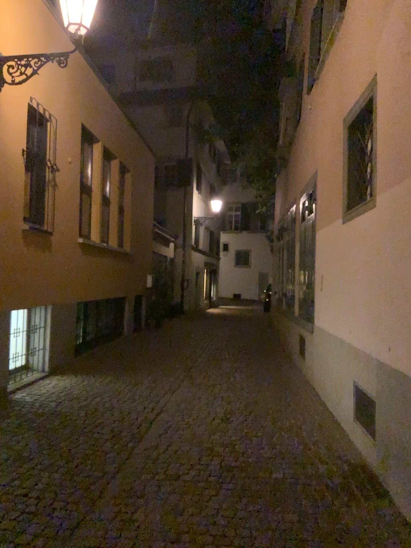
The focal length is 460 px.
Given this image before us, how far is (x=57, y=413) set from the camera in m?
4.81

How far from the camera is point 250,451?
397 cm

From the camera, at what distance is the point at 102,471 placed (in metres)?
3.56

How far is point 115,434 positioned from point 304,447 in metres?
1.74

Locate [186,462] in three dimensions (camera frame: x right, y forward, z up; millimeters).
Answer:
(-151, 3748, -1589)

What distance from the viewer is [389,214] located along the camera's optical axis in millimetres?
3316

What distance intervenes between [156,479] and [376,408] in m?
1.77

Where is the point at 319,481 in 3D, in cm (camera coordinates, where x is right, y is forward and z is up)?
(85, 339, -158)

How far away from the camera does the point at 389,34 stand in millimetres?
3396

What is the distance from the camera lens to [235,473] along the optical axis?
140 inches

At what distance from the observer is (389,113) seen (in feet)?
11.2

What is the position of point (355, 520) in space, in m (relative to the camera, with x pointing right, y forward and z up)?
(0.94, 2.86, -1.57)

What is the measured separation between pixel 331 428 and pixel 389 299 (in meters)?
1.91

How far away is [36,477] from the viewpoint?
11.1 feet

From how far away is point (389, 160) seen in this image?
3412mm
